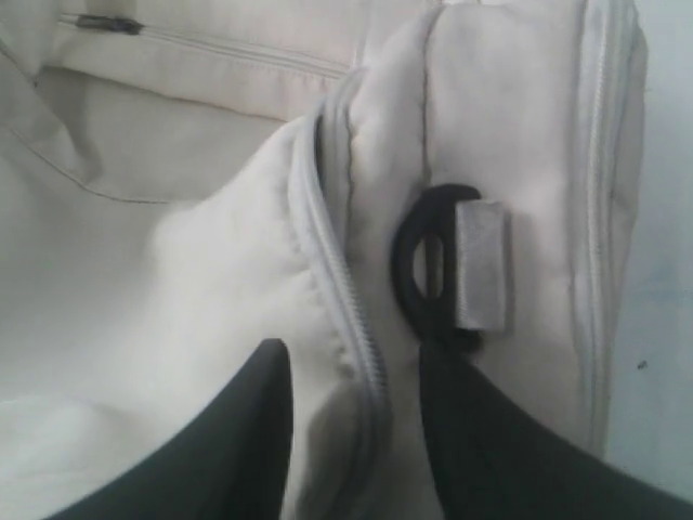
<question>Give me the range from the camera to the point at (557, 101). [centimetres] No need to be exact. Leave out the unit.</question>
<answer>17</answer>
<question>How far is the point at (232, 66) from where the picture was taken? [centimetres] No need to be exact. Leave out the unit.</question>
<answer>32</answer>
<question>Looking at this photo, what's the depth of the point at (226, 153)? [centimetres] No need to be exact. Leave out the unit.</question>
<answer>32</answer>
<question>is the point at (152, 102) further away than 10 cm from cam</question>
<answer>yes</answer>
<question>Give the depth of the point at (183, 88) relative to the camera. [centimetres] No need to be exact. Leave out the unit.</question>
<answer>32</answer>
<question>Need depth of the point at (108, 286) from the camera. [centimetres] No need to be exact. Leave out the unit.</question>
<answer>28</answer>
